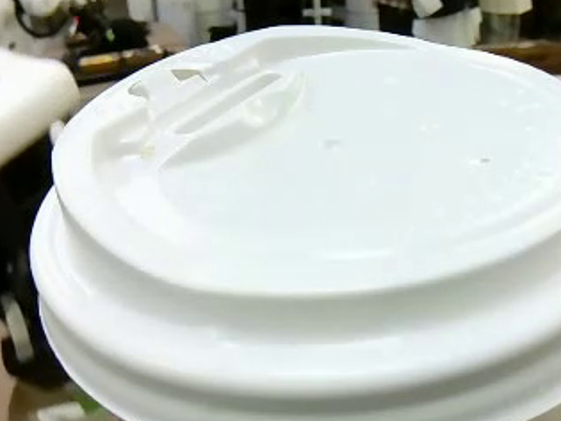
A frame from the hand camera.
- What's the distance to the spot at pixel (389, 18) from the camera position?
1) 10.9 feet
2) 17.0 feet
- 1) 10.9 feet
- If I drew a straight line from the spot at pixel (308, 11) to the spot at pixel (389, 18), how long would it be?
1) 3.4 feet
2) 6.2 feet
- 2) 6.2 feet
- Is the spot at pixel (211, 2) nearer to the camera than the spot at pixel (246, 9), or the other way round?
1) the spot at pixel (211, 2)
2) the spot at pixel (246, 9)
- 2) the spot at pixel (246, 9)
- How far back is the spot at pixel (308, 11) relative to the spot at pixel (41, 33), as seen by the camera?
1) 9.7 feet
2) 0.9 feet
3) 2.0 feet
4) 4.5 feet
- 1) 9.7 feet
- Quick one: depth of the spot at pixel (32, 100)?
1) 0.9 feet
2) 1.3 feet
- 1) 0.9 feet
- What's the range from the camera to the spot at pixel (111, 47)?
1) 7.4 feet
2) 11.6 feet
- 1) 7.4 feet
